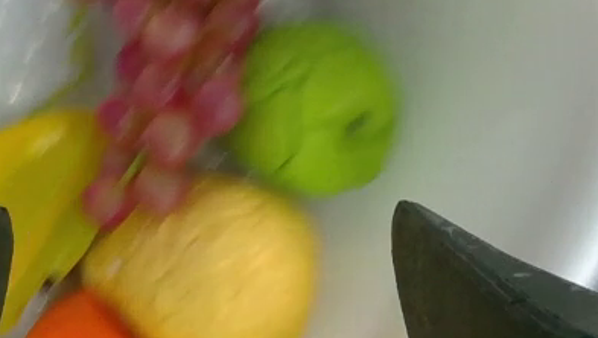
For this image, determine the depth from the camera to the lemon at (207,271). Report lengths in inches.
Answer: 8.9
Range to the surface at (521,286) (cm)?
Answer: 10.1
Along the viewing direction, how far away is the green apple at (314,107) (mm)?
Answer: 226
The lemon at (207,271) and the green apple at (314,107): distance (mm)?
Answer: 67
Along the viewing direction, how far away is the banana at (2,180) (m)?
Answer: 0.221
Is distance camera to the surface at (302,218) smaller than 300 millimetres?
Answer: yes
